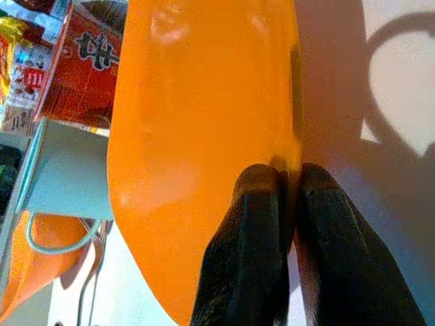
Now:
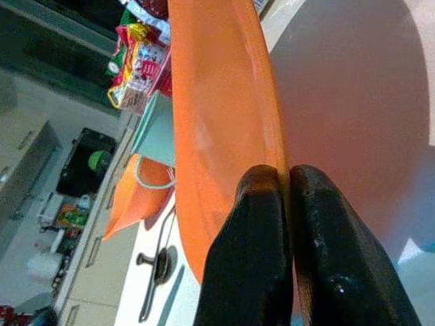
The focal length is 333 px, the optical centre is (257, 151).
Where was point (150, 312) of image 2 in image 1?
out of view
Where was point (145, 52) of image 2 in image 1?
[25, 57]
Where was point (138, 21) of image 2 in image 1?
[8, 15]
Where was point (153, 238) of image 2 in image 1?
[72, 306]
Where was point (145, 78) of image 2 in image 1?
[31, 92]
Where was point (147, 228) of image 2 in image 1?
[64, 286]
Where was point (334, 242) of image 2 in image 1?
on the gripper
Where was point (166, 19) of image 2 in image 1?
[48, 12]
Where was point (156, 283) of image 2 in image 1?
out of view
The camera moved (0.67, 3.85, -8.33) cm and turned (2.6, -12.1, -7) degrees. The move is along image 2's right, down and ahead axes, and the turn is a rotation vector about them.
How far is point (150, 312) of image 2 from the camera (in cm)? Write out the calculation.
Match in image 1: out of view, so can't triangulate
Estimated depth ≈ 36.5 cm
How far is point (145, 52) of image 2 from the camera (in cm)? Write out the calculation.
Match in image 1: (25, 57)
Lens distortion: small
With the camera's turn undone = (25, 57) rotated by (-2.6, 12.1, 7) degrees = (129, 62)
Shift in x = 129 - 145 = -16 px
Pixels from centre = 129 - 257 = -128 px
Depth = (focal length × move right - pixels from centre × move ahead) / shift = (333 × 0.67 - (-128) × (-8.33)) / (-16) = (223.11 - 1066.24) / (-16) = -843.13 / (-16) = 52.7 cm
